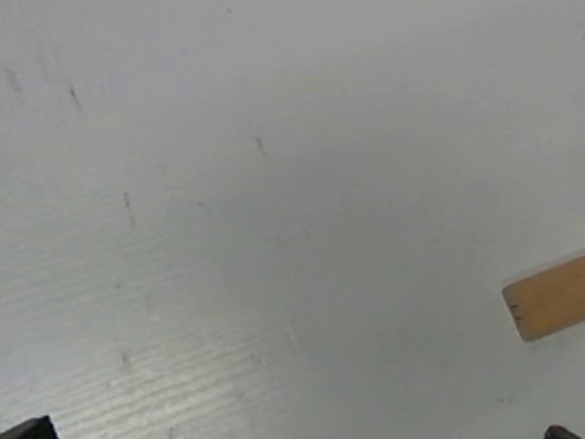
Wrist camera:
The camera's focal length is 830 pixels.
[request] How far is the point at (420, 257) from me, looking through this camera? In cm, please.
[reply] The point at (420, 257) sits about 36.8 centimetres away.
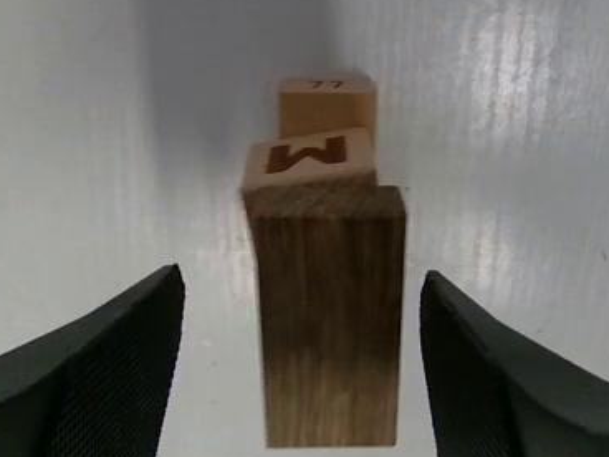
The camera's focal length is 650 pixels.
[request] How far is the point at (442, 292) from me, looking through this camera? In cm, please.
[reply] The point at (442, 292) sits about 12.9 centimetres away.
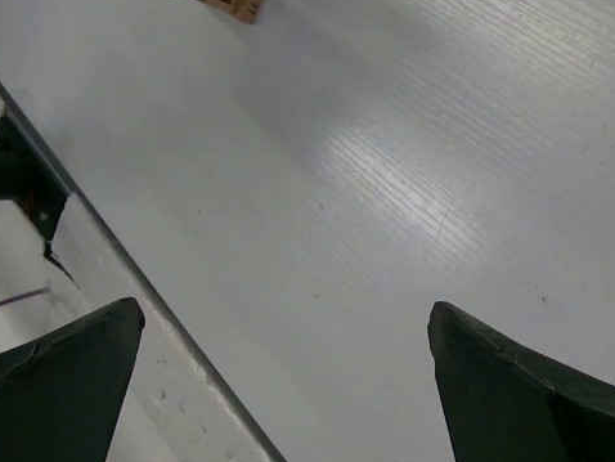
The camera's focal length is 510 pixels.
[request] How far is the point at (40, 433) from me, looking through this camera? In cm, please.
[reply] The point at (40, 433) sits about 9.3 centimetres away.
